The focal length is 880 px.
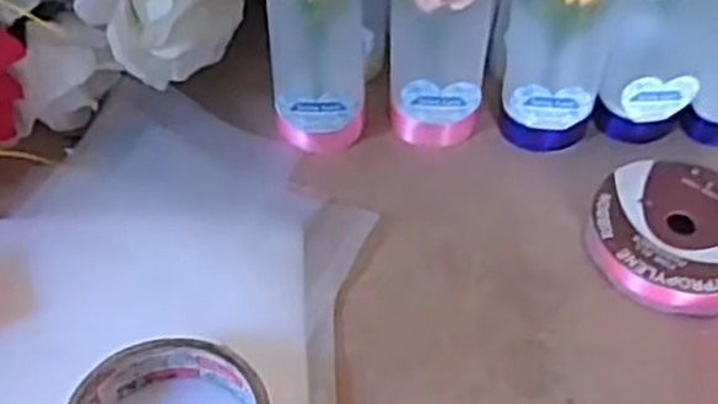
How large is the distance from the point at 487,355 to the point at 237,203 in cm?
16.2

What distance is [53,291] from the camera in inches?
17.07

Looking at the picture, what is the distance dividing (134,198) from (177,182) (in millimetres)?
26

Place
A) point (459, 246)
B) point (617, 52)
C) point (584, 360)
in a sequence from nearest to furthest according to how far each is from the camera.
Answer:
1. point (584, 360)
2. point (459, 246)
3. point (617, 52)

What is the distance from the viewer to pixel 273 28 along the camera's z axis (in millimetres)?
480

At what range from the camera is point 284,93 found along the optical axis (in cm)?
50.5

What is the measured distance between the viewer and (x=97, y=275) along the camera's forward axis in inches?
17.43

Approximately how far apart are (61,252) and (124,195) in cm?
5.1

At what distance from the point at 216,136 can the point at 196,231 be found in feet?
0.258

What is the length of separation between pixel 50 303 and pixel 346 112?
192 mm

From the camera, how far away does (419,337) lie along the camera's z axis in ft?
1.418

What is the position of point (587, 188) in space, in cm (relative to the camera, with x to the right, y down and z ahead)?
(13.2, -0.8, 51.0)

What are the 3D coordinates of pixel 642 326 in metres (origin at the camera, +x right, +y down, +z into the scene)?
(0.144, 0.063, 0.444)

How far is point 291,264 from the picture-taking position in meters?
0.458

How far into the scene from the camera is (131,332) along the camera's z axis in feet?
1.383

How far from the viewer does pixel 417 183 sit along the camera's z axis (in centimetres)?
50.9

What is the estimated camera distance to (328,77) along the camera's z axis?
0.513 m

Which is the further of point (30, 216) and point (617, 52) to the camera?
point (617, 52)

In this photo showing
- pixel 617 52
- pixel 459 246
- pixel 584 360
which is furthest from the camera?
pixel 617 52

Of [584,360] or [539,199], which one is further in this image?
[539,199]

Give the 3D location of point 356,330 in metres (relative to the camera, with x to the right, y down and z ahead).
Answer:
(-0.001, 0.064, 0.433)

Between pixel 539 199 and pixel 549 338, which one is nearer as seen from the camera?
pixel 549 338

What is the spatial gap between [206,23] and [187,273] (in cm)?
14.2
